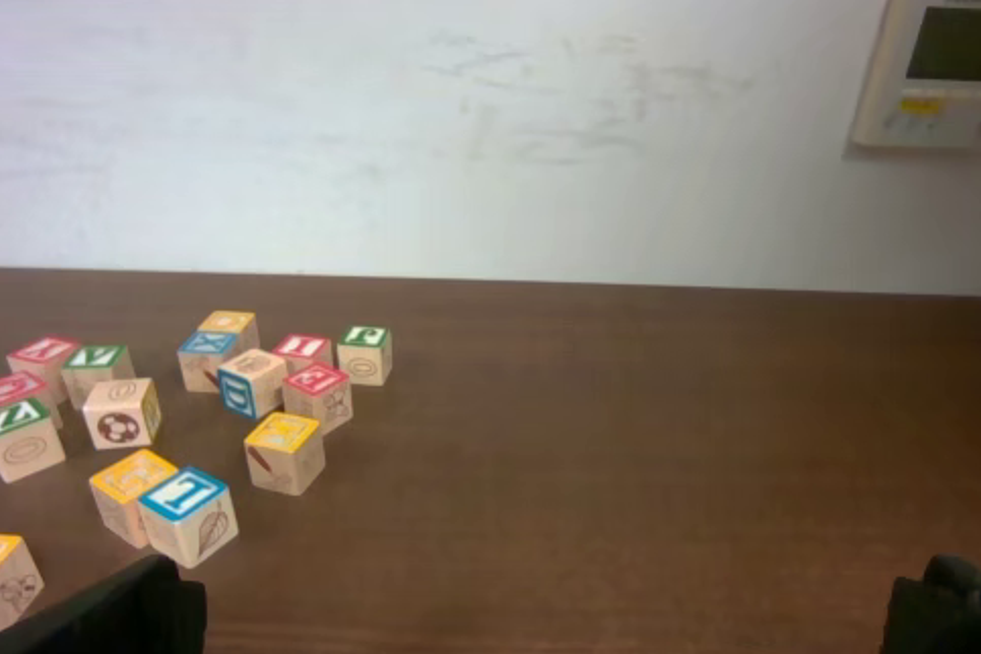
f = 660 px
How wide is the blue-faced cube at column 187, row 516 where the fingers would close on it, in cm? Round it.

4 centimetres

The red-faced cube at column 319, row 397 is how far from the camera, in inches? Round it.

15 inches

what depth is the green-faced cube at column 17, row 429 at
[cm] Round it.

35 centimetres

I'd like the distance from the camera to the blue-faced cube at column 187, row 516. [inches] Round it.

12 inches

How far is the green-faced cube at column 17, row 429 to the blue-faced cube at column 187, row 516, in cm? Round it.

13 centimetres

